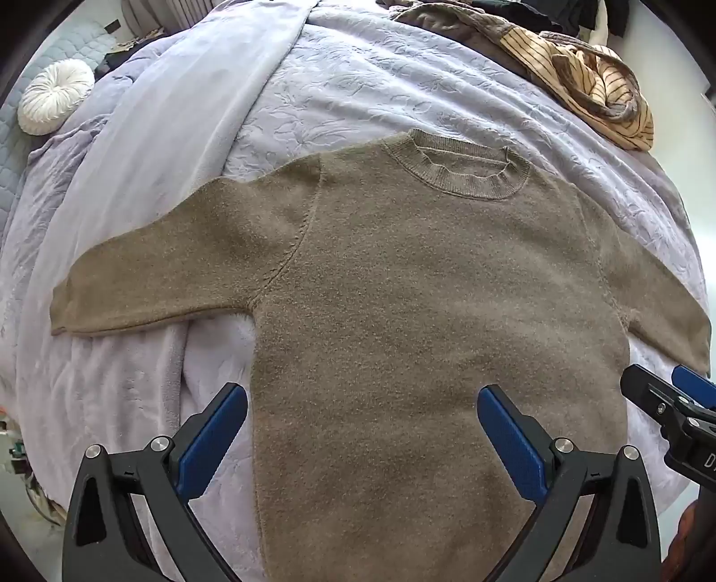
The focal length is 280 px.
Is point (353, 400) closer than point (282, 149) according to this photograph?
Yes

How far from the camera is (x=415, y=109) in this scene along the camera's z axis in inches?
12.24

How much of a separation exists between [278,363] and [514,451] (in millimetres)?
187

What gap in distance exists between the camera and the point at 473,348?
0.234m

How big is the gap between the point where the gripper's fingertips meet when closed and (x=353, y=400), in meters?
0.092

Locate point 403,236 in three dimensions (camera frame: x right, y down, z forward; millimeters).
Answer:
(43, -67, 261)

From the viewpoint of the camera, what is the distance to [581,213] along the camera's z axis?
294 mm

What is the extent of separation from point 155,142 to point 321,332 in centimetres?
37.1

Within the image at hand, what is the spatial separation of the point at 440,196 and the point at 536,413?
24.8 centimetres

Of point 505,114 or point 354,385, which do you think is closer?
point 354,385

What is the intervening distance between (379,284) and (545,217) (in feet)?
0.802

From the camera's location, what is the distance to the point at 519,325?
24.3cm

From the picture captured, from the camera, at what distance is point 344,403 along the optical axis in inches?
8.30

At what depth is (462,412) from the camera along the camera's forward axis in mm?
214

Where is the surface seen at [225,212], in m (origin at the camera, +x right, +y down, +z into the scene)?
(-0.135, -0.093, 0.245)

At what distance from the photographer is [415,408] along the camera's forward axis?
0.213m

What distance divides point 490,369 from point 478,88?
0.452 m

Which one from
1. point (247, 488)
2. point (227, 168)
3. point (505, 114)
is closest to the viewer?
point (247, 488)

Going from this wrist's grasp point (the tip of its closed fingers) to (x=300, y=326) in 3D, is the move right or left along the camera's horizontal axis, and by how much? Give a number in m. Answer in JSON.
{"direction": "left", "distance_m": 0.050}

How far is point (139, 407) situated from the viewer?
19.1 cm

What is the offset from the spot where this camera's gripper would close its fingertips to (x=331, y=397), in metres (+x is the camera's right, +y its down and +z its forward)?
(-0.022, 0.039, 0.081)

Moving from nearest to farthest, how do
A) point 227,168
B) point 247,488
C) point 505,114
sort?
point 247,488
point 227,168
point 505,114

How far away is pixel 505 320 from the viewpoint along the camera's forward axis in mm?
244

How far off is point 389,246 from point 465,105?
0.280 m

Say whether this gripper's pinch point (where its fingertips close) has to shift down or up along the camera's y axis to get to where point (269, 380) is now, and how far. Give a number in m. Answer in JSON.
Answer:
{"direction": "down", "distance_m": 0.028}

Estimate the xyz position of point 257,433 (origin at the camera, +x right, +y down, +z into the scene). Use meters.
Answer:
(-0.087, 0.109, 0.207)

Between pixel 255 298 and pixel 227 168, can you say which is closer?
pixel 255 298
